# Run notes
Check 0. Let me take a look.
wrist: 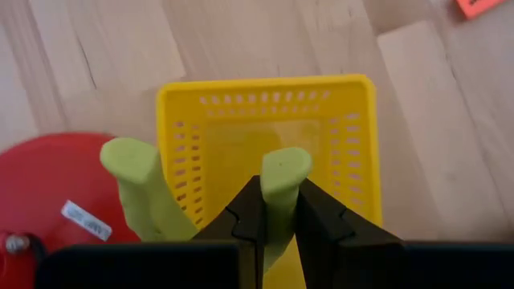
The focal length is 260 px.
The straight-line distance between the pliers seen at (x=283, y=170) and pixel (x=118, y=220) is 13cm.
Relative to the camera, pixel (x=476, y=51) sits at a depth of 19cm.
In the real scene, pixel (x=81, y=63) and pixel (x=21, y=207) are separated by 10cm, point to point.
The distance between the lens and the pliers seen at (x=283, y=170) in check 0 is 8cm.
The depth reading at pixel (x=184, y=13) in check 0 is 19cm.
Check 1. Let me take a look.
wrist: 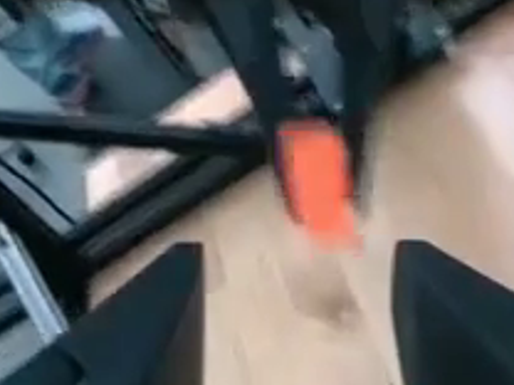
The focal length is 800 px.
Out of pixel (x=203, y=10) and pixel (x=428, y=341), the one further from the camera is pixel (x=203, y=10).
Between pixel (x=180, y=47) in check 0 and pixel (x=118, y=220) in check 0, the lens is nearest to pixel (x=118, y=220) in check 0.
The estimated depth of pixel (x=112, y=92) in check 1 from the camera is 251cm.
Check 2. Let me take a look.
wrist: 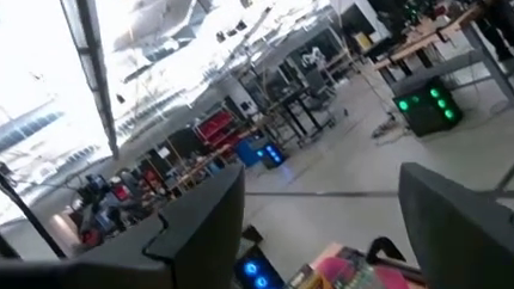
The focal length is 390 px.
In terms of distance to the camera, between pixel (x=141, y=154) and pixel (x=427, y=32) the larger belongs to pixel (x=141, y=154).
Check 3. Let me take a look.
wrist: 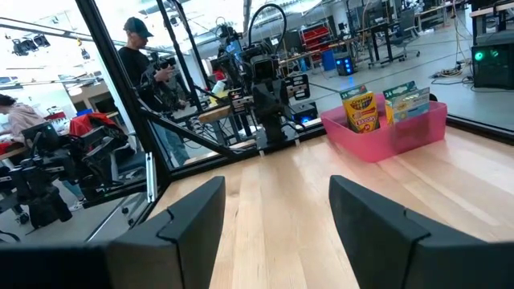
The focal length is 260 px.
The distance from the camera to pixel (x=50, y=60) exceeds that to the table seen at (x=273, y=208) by 388cm.
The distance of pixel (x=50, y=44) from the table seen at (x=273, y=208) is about 545cm.
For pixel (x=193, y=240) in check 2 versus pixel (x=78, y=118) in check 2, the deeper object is pixel (x=78, y=118) in check 2.
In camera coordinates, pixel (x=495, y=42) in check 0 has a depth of 19cm.
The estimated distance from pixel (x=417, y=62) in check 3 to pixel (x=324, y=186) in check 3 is 517cm.
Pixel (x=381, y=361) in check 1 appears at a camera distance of 53cm.
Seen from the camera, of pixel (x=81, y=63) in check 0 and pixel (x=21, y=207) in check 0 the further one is pixel (x=81, y=63) in check 0.
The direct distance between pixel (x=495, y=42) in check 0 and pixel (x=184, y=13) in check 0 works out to 23cm.
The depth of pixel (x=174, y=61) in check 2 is 528cm.
